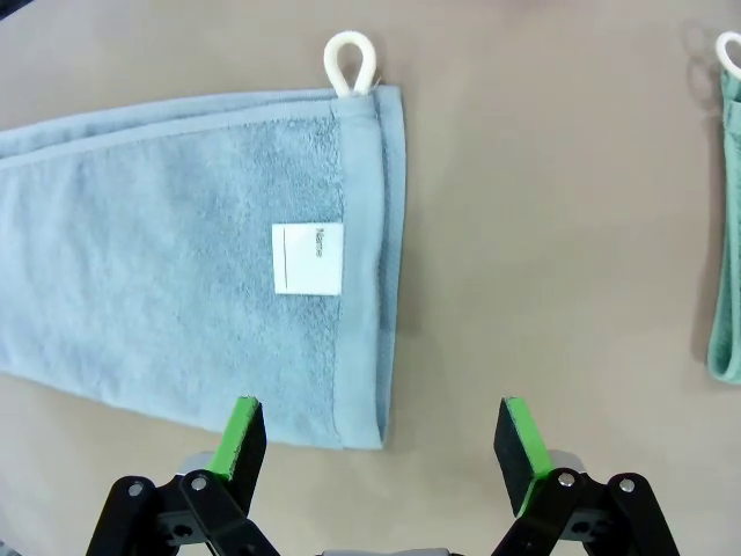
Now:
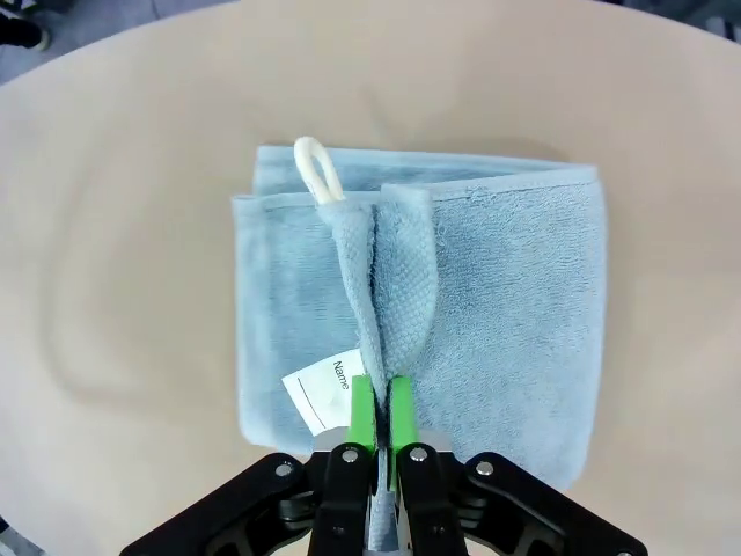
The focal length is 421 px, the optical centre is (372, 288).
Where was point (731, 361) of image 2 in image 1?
[610, 331]
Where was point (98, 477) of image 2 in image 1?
out of view
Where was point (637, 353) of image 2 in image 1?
[451, 311]
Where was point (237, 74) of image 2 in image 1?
[63, 47]
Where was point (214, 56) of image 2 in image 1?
[51, 34]
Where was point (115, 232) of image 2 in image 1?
out of view
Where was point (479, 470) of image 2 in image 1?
on the gripper
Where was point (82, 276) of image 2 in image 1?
out of view
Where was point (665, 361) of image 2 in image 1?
[497, 324]
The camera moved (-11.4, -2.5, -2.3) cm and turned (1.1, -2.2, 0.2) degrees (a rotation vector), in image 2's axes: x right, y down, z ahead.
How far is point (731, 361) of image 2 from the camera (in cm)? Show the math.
In image 1: (610, 331)
Lens distortion: too large to triangulate
Estimated depth ≈ 20.3 cm
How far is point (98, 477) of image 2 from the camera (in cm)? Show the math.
In image 1: out of view, so can't triangulate
Estimated depth ≈ 31.9 cm
